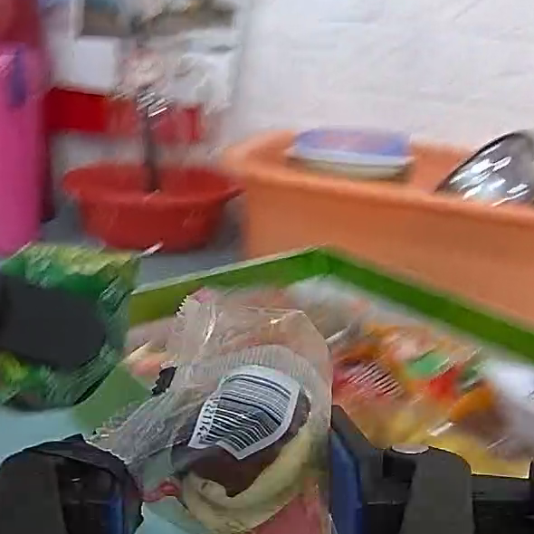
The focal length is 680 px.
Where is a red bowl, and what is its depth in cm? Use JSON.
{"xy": [123, 215], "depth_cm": 62.1}
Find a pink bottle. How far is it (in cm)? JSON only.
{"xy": [7, 72], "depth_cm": 56.3}
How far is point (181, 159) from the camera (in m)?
0.723
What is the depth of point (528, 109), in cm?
65.5
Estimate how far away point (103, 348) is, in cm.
16.5
